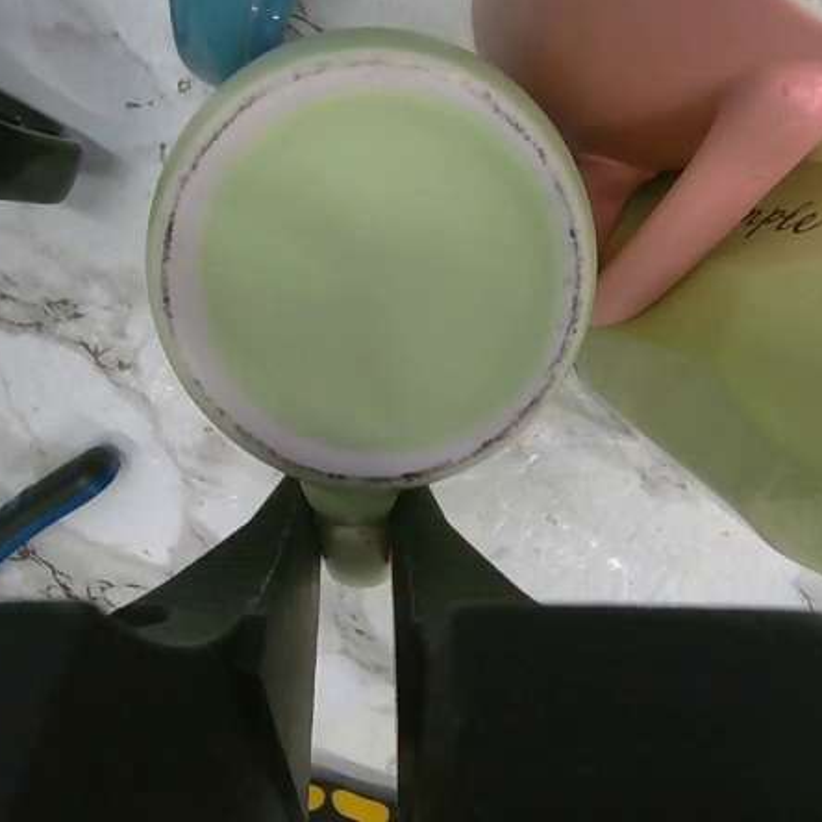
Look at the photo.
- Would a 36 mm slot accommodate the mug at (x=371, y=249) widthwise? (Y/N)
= N.
